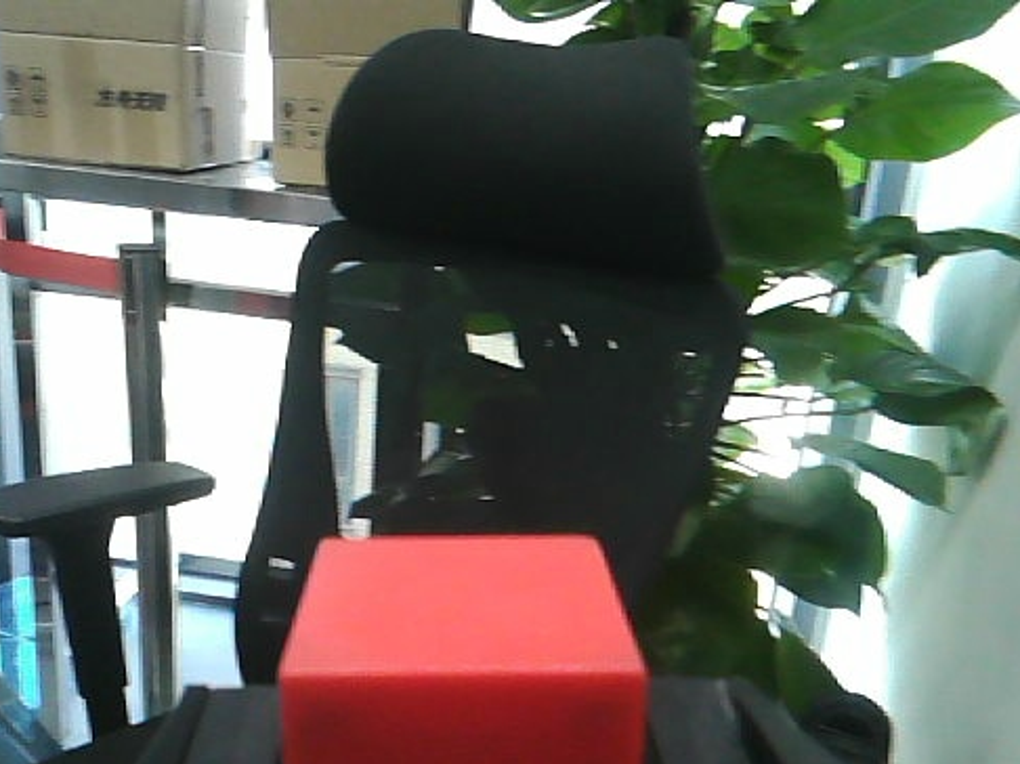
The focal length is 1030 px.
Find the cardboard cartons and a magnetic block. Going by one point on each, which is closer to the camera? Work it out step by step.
Cardboard cartons: at (124, 87), depth ≈ 135.9 cm
Magnetic block: at (464, 733), depth ≈ 8.8 cm
Depths: 8.8 < 135.9
Closer to the camera: magnetic block
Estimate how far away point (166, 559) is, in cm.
145.2
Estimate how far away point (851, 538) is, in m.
1.110
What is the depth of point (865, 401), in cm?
128.5
